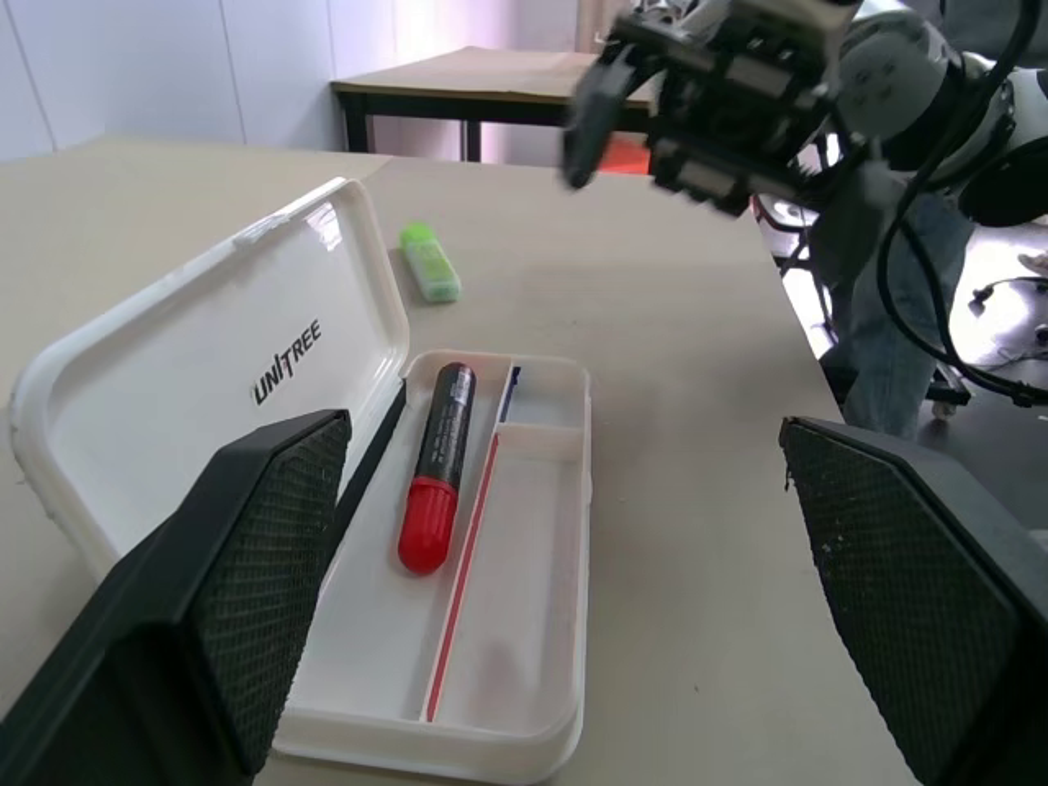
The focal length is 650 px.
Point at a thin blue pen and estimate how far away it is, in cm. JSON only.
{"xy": [511, 388], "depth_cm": 30.5}
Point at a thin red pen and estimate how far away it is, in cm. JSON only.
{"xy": [465, 572], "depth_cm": 21.2}
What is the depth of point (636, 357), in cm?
35.6
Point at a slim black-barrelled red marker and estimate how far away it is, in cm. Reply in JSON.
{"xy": [438, 469], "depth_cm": 24.0}
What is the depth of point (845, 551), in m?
0.083
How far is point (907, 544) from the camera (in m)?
0.070
